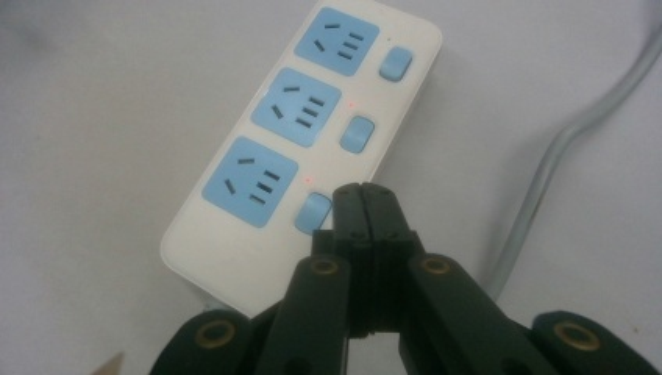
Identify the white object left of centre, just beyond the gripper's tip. It is a power strip with three sockets.
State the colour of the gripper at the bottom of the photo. Black or dark grey
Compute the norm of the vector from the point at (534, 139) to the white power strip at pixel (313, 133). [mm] 122 millimetres
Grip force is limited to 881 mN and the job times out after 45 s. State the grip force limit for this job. 881 mN
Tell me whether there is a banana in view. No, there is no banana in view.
